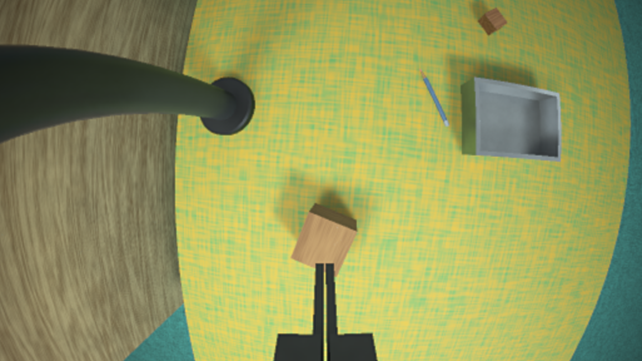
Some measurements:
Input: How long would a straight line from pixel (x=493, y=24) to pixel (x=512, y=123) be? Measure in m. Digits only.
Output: 0.159
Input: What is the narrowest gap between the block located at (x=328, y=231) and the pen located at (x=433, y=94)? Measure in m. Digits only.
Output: 0.192
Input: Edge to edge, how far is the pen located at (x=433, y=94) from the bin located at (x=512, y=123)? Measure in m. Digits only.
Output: 0.022
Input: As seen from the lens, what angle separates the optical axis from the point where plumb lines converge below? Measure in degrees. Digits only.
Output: 8
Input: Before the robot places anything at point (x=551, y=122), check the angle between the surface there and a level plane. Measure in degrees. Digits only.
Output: 89
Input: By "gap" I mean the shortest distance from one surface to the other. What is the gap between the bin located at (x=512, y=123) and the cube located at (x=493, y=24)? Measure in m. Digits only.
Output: 0.093
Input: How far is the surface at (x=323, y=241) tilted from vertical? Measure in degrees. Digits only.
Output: 90
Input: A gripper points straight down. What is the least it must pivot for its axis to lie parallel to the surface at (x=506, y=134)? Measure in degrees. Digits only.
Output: 90
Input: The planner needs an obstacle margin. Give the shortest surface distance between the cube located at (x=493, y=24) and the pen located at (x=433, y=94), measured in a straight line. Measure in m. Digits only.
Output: 0.144
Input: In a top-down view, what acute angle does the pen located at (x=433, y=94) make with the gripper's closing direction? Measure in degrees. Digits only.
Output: 64
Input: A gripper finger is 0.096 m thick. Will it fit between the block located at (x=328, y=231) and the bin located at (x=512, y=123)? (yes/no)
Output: yes
